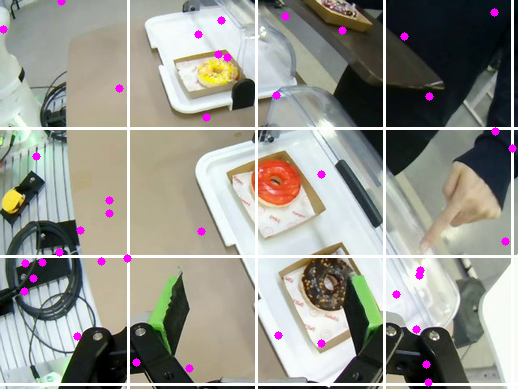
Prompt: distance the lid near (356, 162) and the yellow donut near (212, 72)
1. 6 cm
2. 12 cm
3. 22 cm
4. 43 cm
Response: 4

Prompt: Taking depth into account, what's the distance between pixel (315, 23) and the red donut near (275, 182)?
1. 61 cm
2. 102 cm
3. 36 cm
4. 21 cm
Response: 3

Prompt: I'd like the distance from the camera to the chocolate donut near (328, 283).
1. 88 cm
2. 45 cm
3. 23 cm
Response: 2

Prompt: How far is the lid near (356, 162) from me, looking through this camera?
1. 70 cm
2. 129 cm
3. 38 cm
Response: 3

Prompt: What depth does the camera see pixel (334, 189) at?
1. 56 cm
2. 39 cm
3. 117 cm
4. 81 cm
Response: 1

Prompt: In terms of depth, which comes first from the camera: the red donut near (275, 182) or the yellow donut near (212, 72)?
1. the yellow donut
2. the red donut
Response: 2

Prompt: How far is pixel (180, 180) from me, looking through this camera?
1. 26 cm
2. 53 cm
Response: 2

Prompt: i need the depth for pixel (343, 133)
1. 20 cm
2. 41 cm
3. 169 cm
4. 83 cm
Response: 2

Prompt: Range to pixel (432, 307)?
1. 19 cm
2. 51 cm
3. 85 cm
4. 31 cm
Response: 4

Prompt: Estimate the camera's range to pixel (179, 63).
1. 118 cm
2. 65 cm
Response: 2

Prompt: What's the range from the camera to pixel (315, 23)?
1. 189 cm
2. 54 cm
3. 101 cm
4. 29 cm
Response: 2

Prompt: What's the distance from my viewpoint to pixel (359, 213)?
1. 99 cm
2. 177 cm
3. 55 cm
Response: 3

